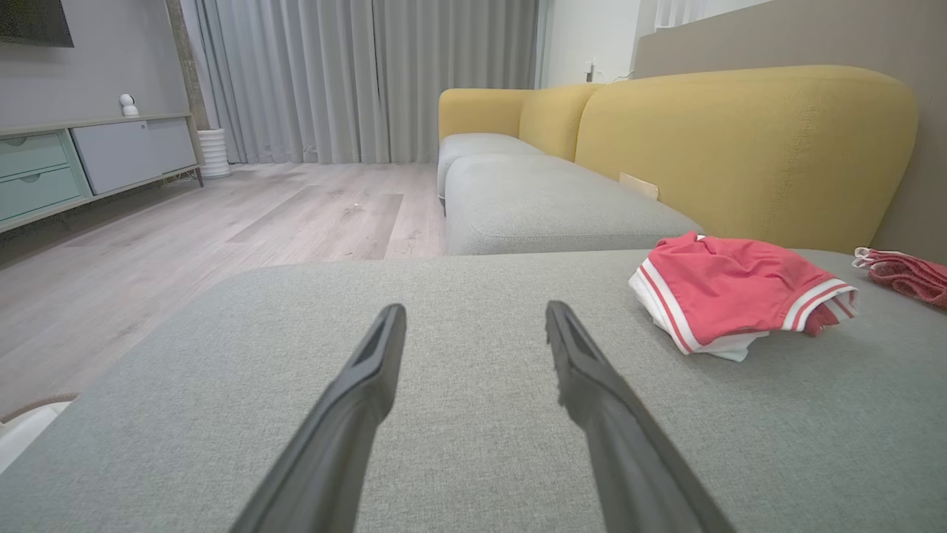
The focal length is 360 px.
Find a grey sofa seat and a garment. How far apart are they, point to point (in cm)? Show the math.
Grey sofa seat: at (530, 204), depth: about 84.7 cm
Garment: at (725, 289), depth: about 31.1 cm
Offset across the image: about 20.7 cm
Depth offset = 84.7 - 31.1 = 53.6 cm
Distance = sqrt(offset across the image^2 + depth offset^2) = sqrt(20.7^2 + 53.6^2) = 57.5 cm
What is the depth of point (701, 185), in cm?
88.8
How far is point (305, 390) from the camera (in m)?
0.277
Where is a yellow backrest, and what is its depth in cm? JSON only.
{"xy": [771, 149], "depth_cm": 69.8}
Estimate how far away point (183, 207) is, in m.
2.147
